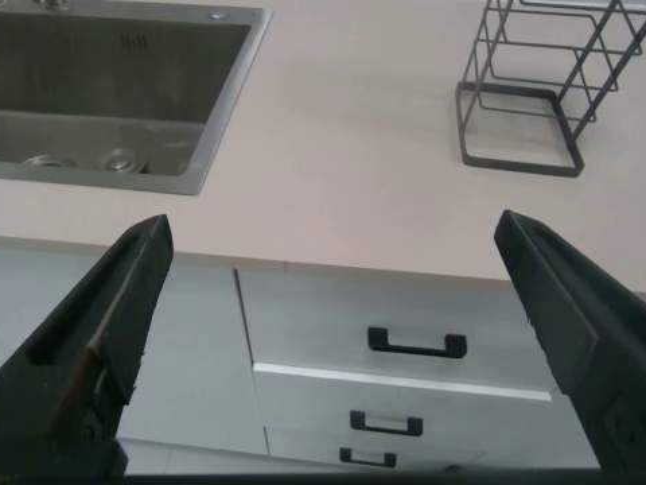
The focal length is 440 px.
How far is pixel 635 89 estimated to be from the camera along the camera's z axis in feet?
1.963

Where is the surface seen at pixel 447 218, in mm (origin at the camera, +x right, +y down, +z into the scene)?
(110, -21, 396)

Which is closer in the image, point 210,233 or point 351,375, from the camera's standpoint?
point 210,233

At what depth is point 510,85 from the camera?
57.2 centimetres

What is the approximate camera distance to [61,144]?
724 mm

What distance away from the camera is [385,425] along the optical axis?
667 millimetres

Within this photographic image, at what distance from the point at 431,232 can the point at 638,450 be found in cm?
31.2

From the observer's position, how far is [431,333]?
1.500 feet

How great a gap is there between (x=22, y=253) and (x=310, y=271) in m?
0.263

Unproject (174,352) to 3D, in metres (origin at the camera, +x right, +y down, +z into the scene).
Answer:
(-0.182, 0.134, 0.525)

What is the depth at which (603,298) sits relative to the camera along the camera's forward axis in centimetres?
9.3

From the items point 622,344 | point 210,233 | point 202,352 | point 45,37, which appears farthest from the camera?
point 45,37

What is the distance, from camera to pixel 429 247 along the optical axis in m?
0.371

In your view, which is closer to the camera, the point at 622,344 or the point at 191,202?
the point at 622,344

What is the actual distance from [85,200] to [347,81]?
340 mm

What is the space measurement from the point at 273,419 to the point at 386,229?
1.466 feet

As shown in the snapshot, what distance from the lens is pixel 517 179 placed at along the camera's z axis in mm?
443
